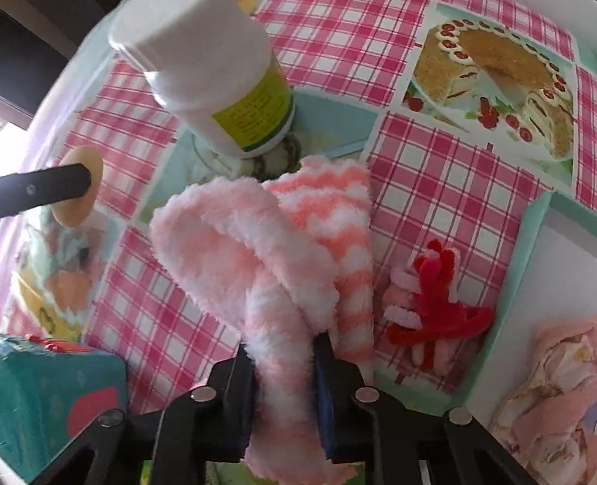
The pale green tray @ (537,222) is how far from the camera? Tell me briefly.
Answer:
3.9 inches from the camera.
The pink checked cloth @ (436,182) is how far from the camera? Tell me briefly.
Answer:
5.7 inches from the camera.
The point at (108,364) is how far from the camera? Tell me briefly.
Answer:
5.8 inches from the camera.
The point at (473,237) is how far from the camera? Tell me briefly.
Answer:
5.3 inches from the camera.
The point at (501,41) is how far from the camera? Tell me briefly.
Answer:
5.8 inches from the camera.
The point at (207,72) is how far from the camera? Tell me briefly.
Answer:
3.9 inches from the camera.
